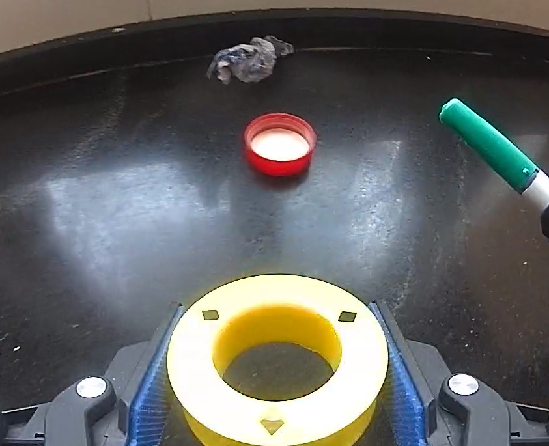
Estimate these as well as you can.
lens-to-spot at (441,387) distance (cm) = 7.6
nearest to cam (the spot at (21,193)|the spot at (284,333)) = spot at (284,333)
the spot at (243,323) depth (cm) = 11.2
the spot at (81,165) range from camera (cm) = 28.4
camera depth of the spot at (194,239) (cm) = 25.3
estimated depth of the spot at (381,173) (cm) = 29.1
